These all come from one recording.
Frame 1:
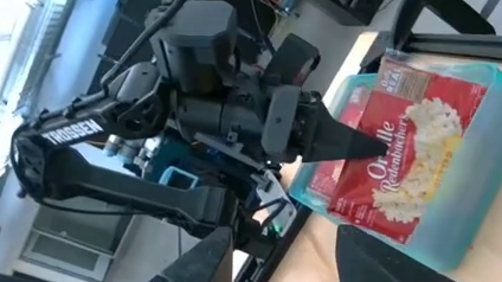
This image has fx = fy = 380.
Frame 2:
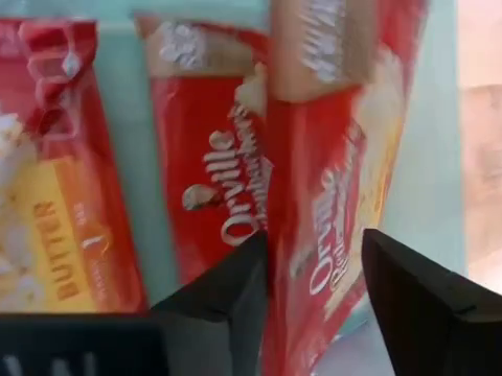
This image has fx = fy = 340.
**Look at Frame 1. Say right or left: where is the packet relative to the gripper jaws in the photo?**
Right

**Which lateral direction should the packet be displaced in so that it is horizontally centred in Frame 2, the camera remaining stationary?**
Right

